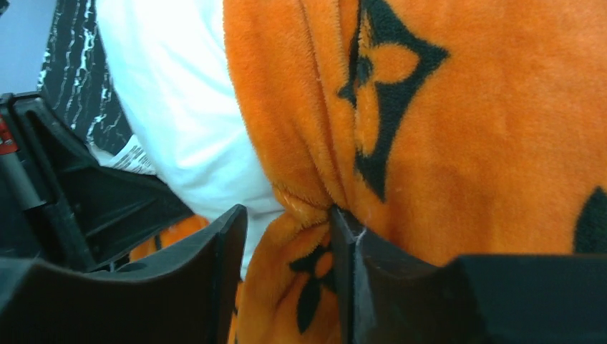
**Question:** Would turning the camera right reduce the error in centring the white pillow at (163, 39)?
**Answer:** no

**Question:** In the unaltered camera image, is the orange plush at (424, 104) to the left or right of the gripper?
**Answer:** right

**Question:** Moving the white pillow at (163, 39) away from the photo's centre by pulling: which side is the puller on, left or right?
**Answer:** left

